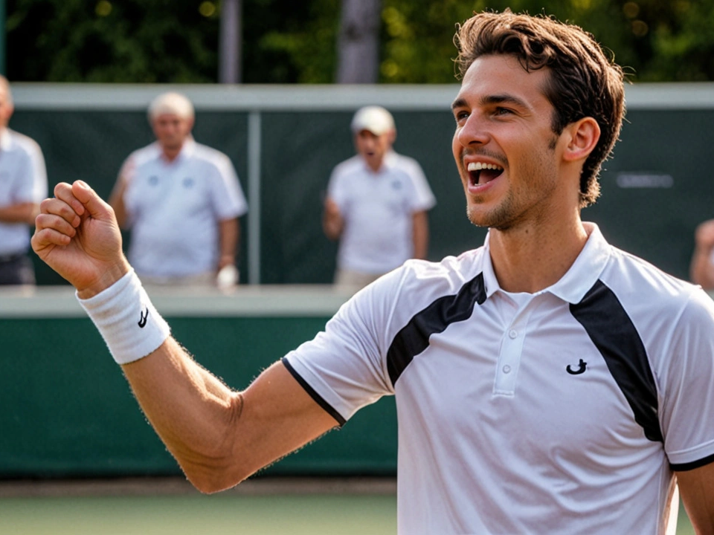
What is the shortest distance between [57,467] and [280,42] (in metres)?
19.3

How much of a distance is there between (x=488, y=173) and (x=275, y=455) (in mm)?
784

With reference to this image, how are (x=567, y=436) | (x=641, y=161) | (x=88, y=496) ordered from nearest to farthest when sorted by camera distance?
(x=567, y=436) → (x=88, y=496) → (x=641, y=161)

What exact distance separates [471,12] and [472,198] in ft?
81.5

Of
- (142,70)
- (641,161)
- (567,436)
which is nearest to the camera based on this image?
(567,436)

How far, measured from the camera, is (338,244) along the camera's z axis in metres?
12.4

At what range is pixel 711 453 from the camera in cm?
273

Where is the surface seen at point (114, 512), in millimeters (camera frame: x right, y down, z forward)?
(-1494, 1507, 8369)

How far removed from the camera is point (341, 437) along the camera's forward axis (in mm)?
9198

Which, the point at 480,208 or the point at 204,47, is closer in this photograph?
the point at 480,208

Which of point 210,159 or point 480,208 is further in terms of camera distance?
point 210,159

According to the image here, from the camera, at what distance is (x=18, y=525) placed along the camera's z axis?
7974 millimetres

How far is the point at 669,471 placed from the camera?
2820 mm

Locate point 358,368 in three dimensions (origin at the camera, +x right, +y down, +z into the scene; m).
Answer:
(0.00, 0.23, 3.04)

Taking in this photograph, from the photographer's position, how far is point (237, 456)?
9.76 ft

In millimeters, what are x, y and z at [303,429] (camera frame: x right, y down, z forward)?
(-122, 365, 3067)

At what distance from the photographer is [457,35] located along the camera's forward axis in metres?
3.28

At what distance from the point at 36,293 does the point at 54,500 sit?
4.74 feet

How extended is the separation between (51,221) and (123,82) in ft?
78.6

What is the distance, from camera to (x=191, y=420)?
114 inches

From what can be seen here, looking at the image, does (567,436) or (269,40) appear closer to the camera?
(567,436)

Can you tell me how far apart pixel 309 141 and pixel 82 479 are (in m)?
4.19

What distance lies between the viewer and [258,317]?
30.4 feet
